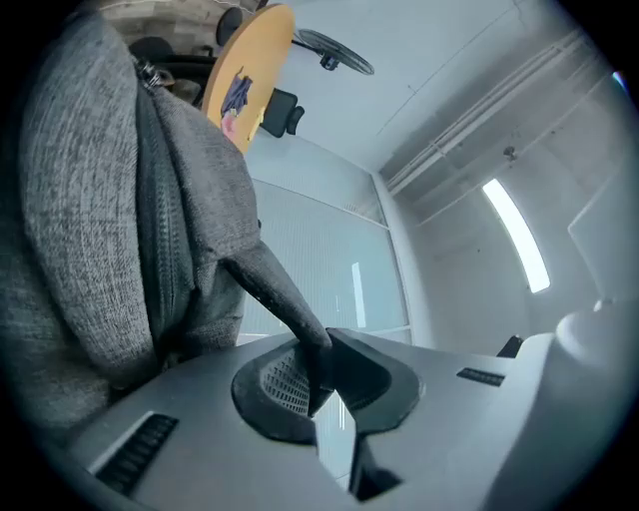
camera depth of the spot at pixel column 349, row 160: 1.98 m
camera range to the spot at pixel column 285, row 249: 0.94 m
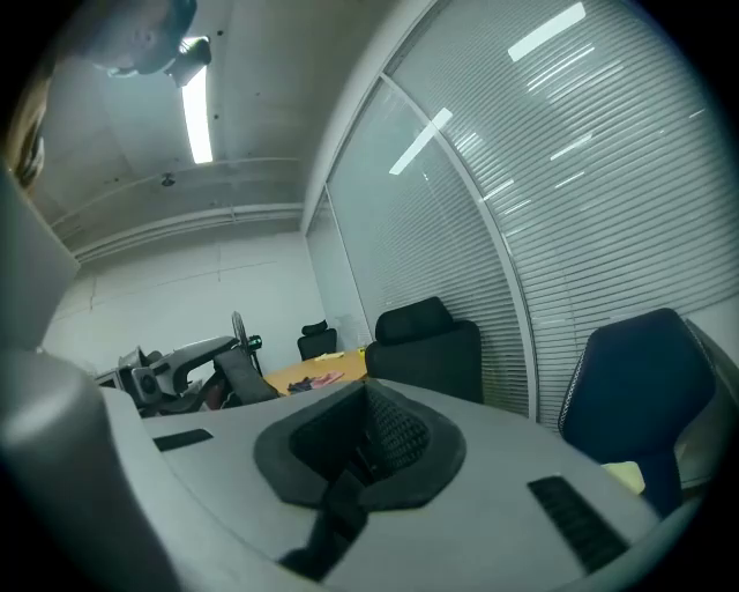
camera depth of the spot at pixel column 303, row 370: 1.16 m
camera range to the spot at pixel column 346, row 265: 1.48 m
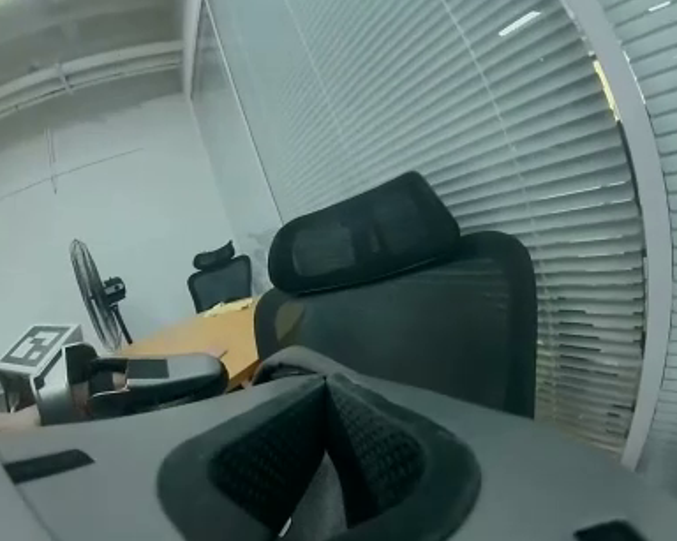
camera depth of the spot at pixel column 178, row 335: 0.98 m
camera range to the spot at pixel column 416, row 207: 0.39 m
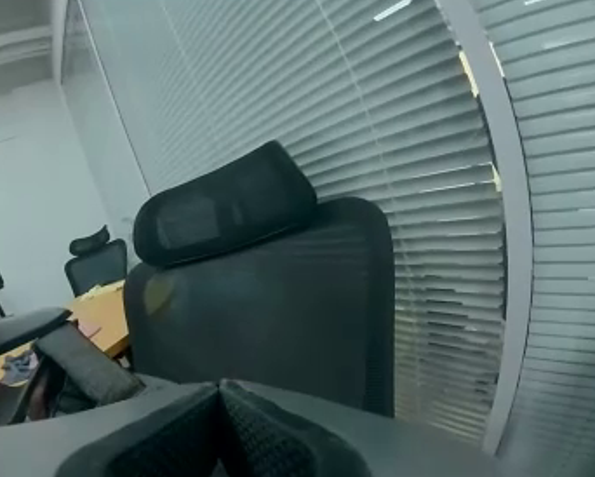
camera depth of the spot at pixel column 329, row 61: 0.38 m
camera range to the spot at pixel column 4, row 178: 1.15 m
